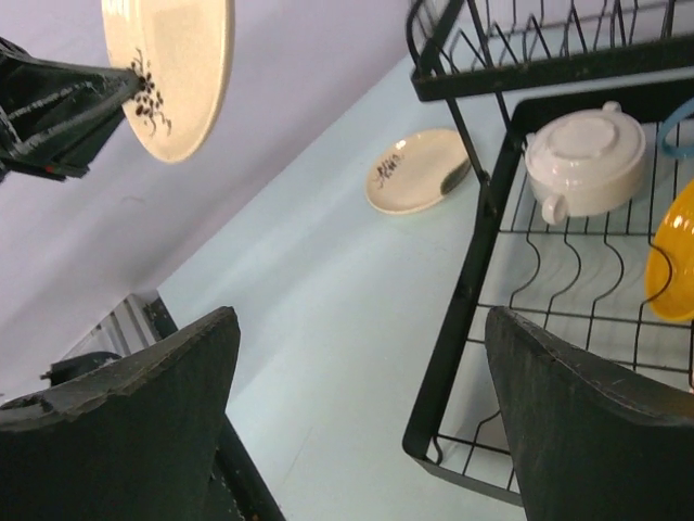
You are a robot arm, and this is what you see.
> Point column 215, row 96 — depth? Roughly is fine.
approx. 22 cm
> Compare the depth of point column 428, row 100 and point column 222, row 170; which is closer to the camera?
point column 428, row 100
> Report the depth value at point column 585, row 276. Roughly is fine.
approx. 41 cm
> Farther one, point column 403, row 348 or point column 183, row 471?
point column 403, row 348
